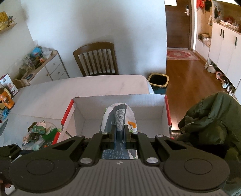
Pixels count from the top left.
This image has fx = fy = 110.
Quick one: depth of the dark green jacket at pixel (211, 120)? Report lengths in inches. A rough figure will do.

16

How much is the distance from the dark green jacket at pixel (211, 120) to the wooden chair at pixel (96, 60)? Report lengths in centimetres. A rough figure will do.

118

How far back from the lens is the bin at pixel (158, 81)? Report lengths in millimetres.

1320

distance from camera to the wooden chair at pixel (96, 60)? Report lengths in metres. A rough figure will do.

1.19

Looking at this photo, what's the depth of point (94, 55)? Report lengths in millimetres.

1133

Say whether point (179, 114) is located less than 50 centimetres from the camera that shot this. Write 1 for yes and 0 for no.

0

